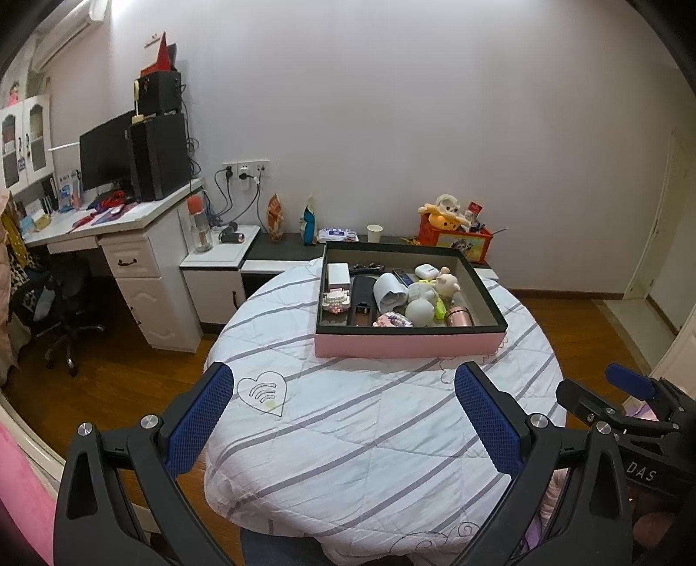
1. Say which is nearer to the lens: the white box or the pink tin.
pink tin
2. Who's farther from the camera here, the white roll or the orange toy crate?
orange toy crate
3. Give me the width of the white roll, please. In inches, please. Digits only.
2.1
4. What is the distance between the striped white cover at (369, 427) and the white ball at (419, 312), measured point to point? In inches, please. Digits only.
7.4
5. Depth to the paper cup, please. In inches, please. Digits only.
49.5
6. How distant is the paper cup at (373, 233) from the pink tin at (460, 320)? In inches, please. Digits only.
36.9
